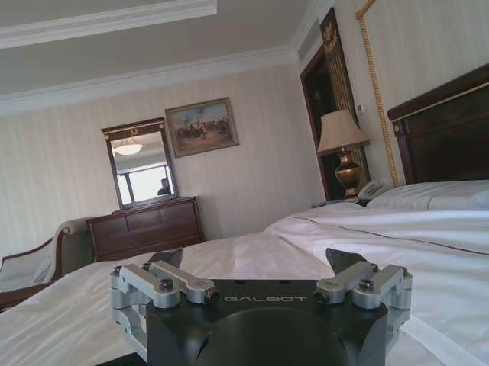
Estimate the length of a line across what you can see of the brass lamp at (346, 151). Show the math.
True span ~ 56.6 cm
Opposite edges: (324, 115), (360, 174)
Span in pixels = sqrt((360 - 324)**2 + (174 - 115)**2) = 69 px
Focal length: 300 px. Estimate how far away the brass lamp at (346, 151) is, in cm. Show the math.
Distance = focal length * true span / span in pixels = 300 * 56.6 / 69 = 246.1 cm
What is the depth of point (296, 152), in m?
3.72
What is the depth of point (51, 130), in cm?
347.0
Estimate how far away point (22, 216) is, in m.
3.42
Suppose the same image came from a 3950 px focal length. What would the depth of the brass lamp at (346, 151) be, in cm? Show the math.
Distance = focal length * true span / span in pixels = 3950 * 56.6 / 69 = 3240.1 cm
